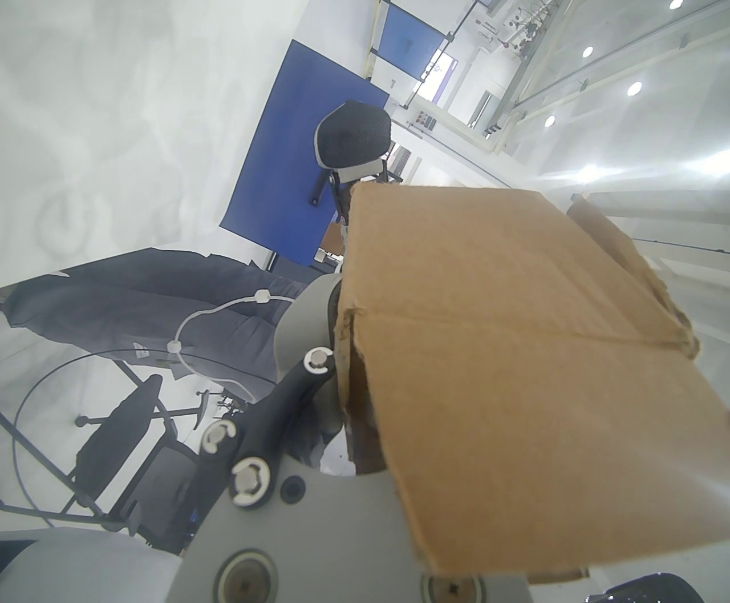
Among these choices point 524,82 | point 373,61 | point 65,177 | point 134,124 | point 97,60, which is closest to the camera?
point 97,60

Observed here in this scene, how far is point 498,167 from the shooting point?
4.747 meters

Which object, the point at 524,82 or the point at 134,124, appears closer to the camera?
the point at 134,124

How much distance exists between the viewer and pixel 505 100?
4783mm

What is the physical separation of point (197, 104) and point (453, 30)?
14.534ft

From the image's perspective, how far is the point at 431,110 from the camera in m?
4.494

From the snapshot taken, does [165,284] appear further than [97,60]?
Yes

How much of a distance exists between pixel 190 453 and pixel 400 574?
171.5 centimetres

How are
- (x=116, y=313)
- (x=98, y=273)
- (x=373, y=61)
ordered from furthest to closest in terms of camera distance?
(x=373, y=61) → (x=98, y=273) → (x=116, y=313)

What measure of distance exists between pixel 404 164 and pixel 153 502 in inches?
247.64

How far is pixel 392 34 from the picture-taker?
138.10 inches

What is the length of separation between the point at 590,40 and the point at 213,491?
20.842 ft

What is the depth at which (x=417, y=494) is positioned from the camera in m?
0.054

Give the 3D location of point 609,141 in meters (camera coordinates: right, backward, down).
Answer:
(3.724, -3.674, -2.319)

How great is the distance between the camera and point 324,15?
2.088m

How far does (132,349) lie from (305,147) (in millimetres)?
642

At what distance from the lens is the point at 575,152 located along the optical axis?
4203 mm

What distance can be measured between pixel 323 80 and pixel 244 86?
187 millimetres

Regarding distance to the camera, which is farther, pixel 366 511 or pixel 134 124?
pixel 134 124

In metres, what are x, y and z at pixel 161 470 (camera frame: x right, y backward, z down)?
(-0.914, -1.235, 0.802)

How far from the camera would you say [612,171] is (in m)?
3.699

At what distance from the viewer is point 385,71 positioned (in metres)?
4.099

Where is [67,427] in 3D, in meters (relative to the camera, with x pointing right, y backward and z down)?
(-1.402, -1.221, 0.617)
